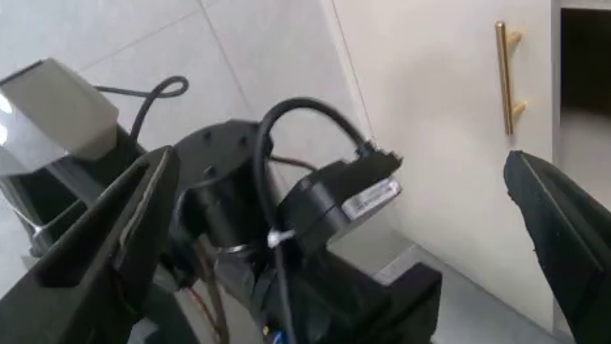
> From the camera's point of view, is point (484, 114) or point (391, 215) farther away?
point (391, 215)
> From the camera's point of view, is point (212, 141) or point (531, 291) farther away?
point (531, 291)
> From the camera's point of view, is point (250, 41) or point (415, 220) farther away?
point (415, 220)
